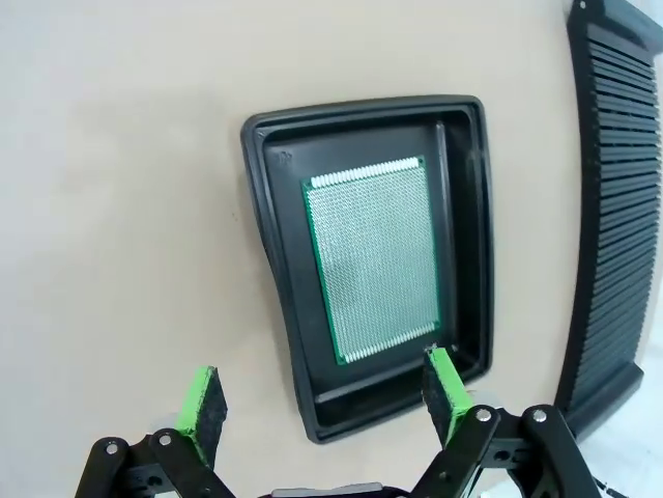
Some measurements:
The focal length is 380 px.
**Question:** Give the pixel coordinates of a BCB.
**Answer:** x=380, y=256

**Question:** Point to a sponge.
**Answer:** not visible

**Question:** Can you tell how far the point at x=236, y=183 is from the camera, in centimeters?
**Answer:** 18.8cm

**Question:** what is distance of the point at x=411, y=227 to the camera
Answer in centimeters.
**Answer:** 22.9cm

